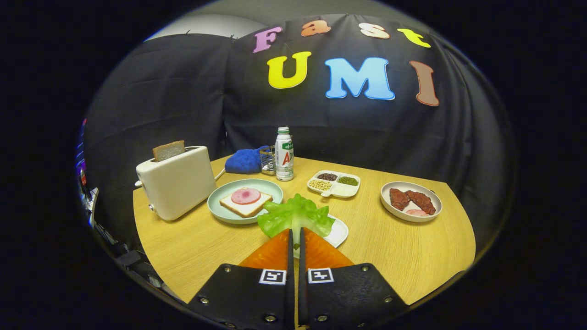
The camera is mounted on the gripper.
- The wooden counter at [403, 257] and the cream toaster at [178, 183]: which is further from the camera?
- the cream toaster
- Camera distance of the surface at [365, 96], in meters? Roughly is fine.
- 0.59 metres
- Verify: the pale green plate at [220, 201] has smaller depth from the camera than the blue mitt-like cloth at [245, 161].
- yes
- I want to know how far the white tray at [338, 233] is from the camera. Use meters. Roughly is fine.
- 0.27 metres
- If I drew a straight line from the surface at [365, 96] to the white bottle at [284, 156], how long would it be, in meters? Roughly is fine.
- 0.53 metres
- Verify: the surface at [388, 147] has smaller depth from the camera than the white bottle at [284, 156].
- no
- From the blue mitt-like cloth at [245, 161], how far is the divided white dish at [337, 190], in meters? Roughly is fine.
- 0.38 metres
